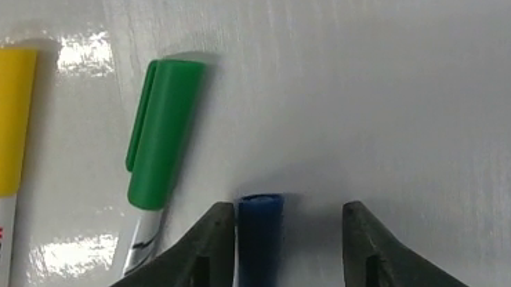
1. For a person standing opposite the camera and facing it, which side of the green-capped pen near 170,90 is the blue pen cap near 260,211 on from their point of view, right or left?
left
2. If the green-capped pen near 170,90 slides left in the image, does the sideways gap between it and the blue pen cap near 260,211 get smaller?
no
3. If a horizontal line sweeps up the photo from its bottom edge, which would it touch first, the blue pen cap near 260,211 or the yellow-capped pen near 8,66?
the blue pen cap
